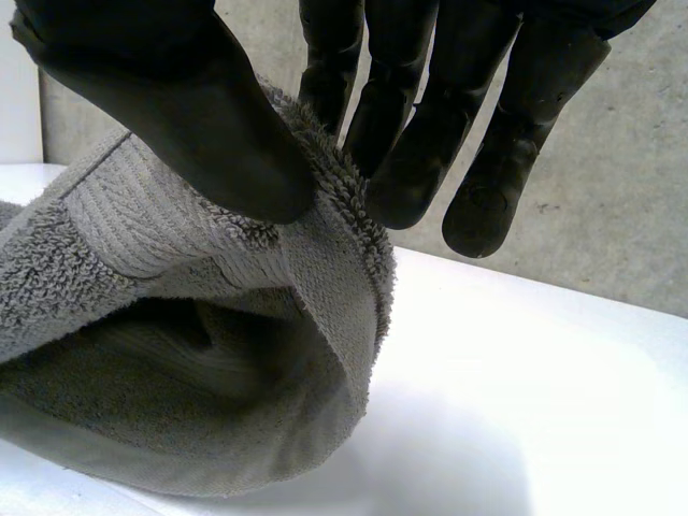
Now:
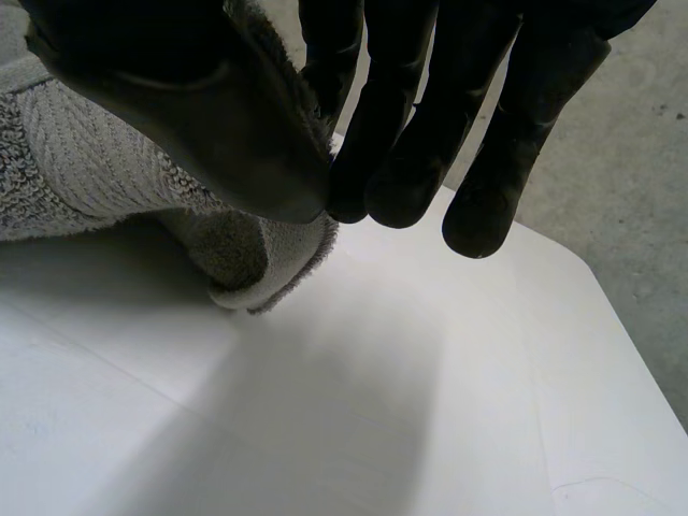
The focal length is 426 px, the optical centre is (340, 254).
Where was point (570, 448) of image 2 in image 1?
out of view
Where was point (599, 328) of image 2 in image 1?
out of view
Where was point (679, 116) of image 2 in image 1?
out of view
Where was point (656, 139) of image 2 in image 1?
out of view
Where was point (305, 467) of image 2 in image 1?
out of view
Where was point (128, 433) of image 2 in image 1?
out of view
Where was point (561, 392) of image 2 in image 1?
out of view
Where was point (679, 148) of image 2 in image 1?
out of view
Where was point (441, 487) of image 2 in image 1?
out of view
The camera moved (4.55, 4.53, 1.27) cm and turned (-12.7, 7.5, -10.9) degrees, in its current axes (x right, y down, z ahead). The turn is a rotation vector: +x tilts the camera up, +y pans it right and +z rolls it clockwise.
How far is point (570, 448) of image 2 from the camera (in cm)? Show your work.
In image 1: out of view, so can't triangulate
Depth: about 23.9 cm
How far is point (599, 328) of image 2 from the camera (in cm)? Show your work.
In image 1: out of view, so can't triangulate
Depth: about 40.3 cm
